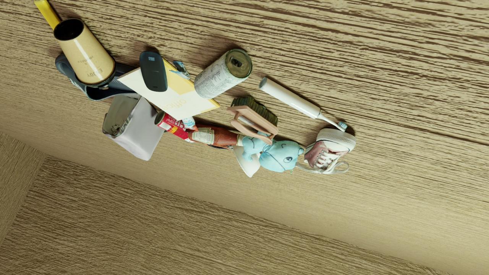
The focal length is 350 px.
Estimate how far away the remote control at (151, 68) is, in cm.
75.5
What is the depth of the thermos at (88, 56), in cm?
73.5
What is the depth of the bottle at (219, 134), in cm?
102.1
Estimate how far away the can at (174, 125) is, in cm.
106.7
